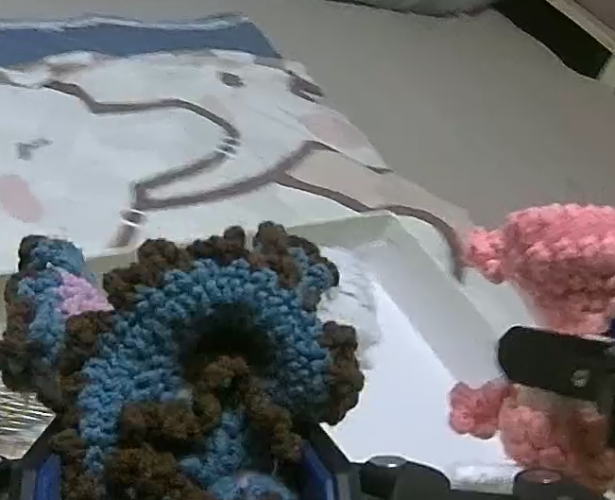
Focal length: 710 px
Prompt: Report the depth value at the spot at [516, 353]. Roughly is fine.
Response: roughly 19cm

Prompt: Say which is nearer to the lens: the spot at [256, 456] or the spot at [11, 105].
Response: the spot at [256, 456]

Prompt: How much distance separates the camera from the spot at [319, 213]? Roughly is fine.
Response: roughly 54cm

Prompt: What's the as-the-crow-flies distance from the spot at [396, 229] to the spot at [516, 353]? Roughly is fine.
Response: roughly 31cm

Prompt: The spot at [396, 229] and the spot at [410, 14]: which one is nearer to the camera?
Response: the spot at [396, 229]

